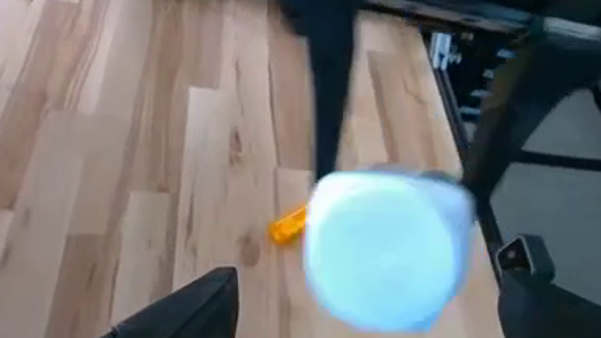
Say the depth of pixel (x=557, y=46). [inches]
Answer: Depth: 6.7 inches.
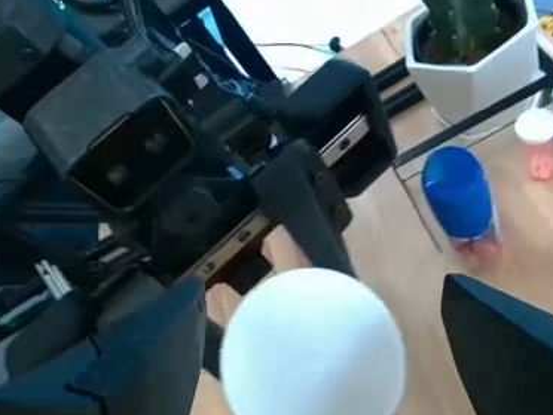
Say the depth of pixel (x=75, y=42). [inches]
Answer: Depth: 7.9 inches.
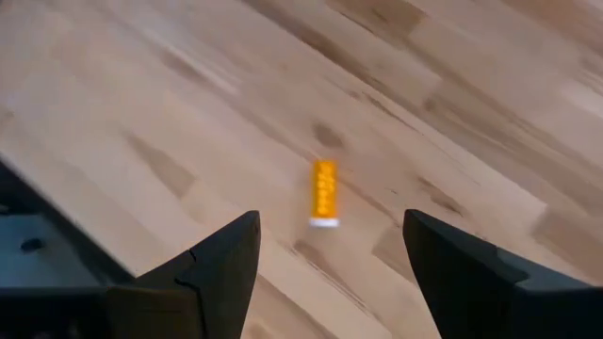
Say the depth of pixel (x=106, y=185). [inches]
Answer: Depth: 13.5 inches.
